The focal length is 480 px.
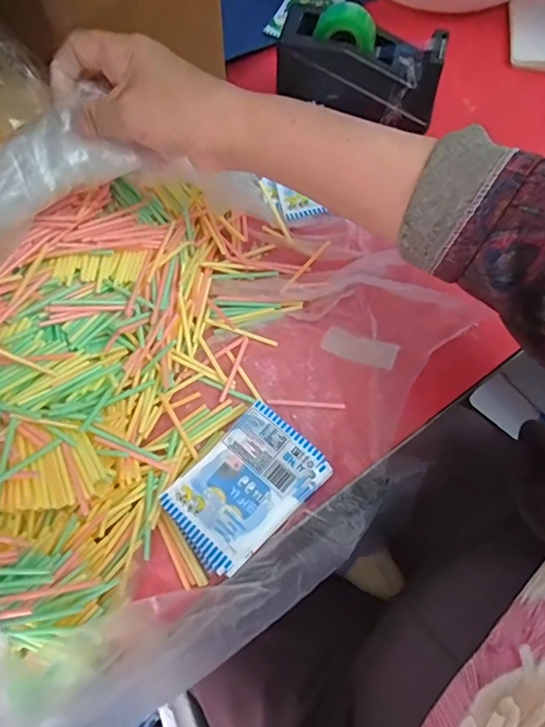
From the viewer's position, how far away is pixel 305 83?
1.471 ft

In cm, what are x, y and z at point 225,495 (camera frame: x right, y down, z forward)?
(-3.4, 9.6, 34.5)

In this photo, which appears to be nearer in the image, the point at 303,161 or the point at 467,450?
the point at 303,161

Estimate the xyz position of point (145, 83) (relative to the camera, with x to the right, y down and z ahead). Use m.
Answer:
(-0.075, -0.164, 0.279)

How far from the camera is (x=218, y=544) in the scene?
12.85 inches

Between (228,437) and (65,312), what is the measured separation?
6.06 inches

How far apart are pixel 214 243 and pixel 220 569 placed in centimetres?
26.5

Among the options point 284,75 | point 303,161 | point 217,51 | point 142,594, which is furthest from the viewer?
point 284,75

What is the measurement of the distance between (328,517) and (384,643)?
0.13m

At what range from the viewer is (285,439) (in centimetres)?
35.5

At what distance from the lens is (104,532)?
0.34 meters

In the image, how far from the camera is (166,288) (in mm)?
390

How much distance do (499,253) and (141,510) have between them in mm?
289

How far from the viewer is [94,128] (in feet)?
0.99

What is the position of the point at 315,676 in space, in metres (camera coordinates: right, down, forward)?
(0.035, 0.255, 0.387)

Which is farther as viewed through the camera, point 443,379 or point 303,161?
point 443,379

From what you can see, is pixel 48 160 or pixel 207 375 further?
pixel 207 375

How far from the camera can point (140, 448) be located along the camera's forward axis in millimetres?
353

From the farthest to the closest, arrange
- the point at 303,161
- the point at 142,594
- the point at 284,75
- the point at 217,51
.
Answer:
the point at 284,75 → the point at 217,51 → the point at 142,594 → the point at 303,161

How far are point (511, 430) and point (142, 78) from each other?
0.72m

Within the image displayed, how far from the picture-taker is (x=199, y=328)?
398 millimetres

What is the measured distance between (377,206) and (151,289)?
0.637ft

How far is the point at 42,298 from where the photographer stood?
0.35m
